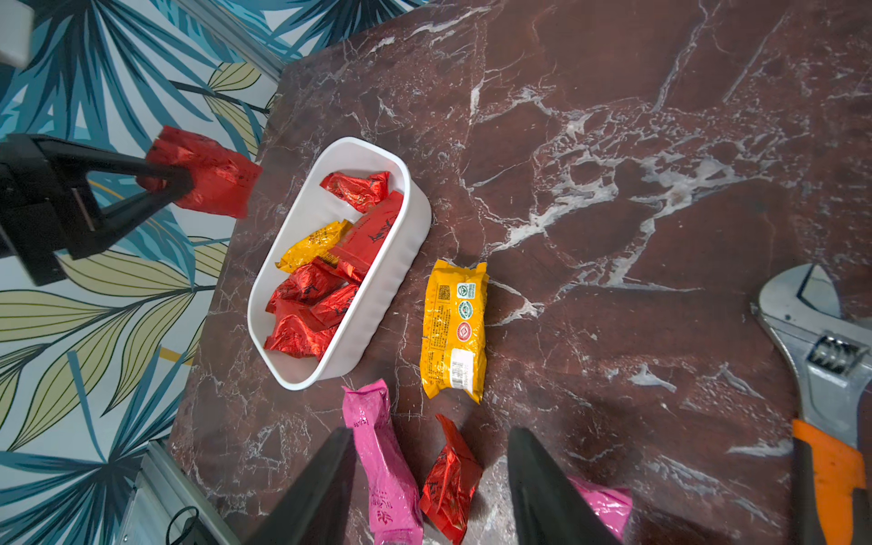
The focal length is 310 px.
Lateral alignment with the red tea bag at [455, 473]: which direction should the gripper move?
right
Relative to the gripper, is the long pink tea bag at [395, 512] on the right or the left in this photo?
left
Would a 130 mm advance of the gripper leave its fingertips short of the spot where they're even with the red tea bag at [455, 473]?
no
